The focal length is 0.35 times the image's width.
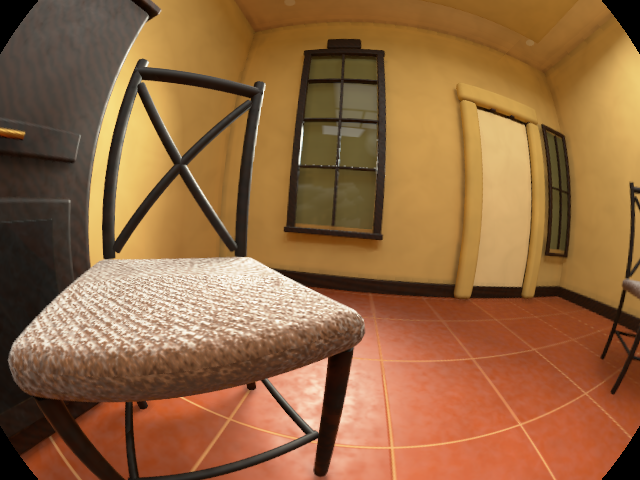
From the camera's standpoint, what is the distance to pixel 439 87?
1.642 metres

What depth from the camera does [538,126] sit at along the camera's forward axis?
1.443m

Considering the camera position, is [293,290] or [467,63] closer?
[293,290]

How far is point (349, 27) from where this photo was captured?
5.606 feet

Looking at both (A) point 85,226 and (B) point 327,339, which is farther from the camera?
(A) point 85,226

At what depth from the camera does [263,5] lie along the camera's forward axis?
1419 mm

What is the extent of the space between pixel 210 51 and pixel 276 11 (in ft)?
3.388

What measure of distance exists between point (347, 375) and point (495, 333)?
1.346m

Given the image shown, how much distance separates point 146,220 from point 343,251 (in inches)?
62.19

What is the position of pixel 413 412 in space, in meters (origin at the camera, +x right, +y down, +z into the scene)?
(0.312, 0.576, 0.541)

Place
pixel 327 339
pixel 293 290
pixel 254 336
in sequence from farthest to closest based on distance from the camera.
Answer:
pixel 293 290, pixel 327 339, pixel 254 336

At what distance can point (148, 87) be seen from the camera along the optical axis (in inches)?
35.68

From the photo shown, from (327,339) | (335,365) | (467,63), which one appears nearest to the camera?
(327,339)

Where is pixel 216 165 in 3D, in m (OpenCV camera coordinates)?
(-0.997, -0.718, 1.909)

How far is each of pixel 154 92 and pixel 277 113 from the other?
120.7 centimetres

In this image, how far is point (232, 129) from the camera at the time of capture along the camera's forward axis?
2.012 meters

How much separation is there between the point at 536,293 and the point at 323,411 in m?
2.697

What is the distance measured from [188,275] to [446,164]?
208.2 cm

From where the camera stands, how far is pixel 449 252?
1778mm

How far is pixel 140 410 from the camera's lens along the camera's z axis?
37.9 cm

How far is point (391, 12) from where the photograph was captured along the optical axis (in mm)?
1431

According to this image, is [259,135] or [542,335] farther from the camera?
[259,135]

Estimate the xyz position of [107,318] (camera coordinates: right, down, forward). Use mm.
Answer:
(-236, 87, 156)
